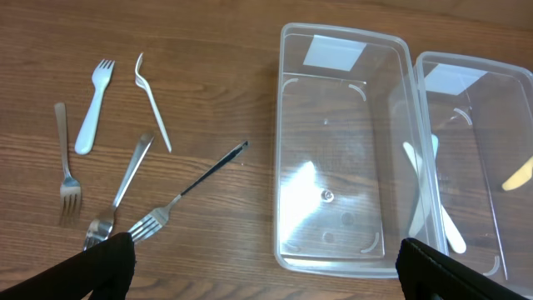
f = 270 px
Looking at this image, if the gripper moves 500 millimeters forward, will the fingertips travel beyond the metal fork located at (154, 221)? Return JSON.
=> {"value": true}
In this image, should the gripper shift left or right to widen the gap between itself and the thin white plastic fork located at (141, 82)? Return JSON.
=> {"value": "right"}
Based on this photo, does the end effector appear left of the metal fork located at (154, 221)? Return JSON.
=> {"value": false}
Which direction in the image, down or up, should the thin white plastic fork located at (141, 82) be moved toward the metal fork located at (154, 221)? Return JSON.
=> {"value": "down"}
